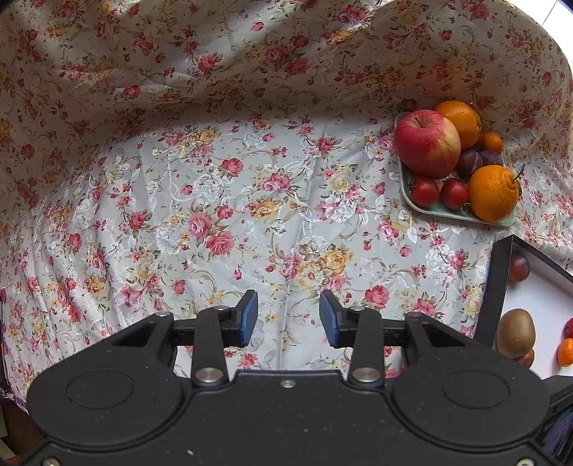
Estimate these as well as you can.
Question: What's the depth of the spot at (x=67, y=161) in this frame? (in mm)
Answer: Approx. 305 mm.

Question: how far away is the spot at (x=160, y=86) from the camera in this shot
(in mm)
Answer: Approx. 265 mm.

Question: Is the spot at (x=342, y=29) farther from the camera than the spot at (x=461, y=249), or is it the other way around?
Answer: The spot at (x=461, y=249).

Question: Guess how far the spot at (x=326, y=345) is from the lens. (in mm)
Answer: Approx. 237 mm.

